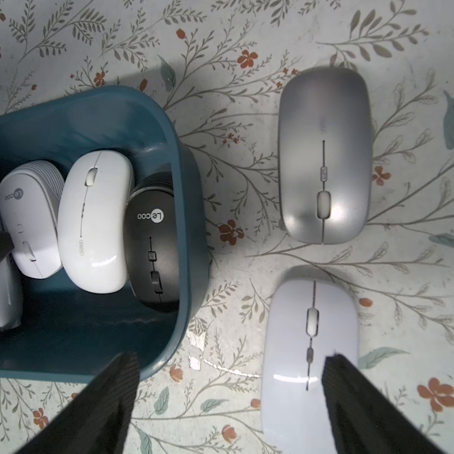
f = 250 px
Please check if the silver mouse located at (325, 125)'s width goes beyond 80 mm. Return a boolean.
False
Looking at this photo, what's the depth of the white mouse located at (98, 183), in mm? No need to be exact. Digits only.
196
Give me the depth of the silver mouse located at (325, 125). Answer in mm. No need to be exact. Digits only.
158
Estimate how far from the lens the dark teal storage box is. Answer in mm. No need to be exact. Digits only.
223
